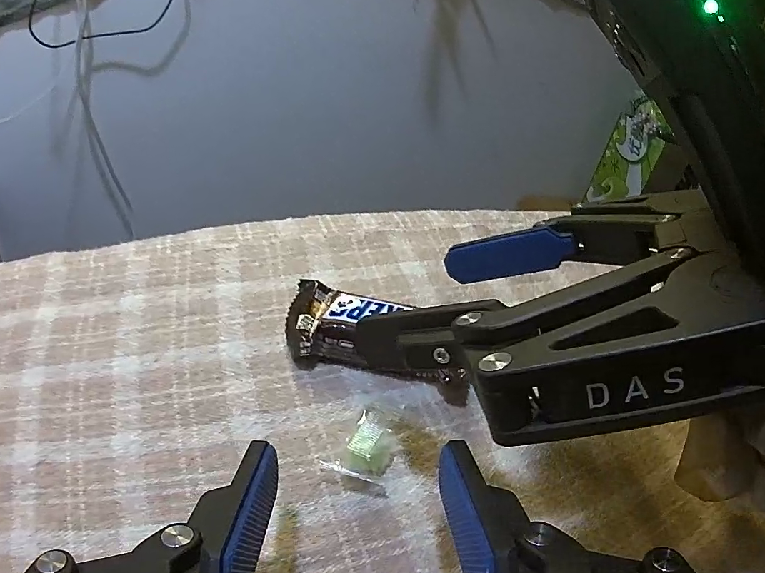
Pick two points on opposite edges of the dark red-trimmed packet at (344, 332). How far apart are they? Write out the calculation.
True span ~ 3.0 cm
Edges: (337, 361), (355, 294)
Apparent span = sqrt((355 - 337)**2 + (361 - 294)**2) = 69 px
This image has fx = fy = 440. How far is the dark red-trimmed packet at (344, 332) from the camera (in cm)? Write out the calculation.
Distance = focal length * true span / apparent span = 440 * 3.0 / 69 = 19.1 cm
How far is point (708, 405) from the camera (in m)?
0.065
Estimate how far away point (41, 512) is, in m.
0.122
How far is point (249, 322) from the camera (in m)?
0.196
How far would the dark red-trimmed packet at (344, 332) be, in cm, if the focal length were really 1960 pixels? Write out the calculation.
Distance = focal length * true span / apparent span = 1960 * 3.0 / 69 = 85.2 cm
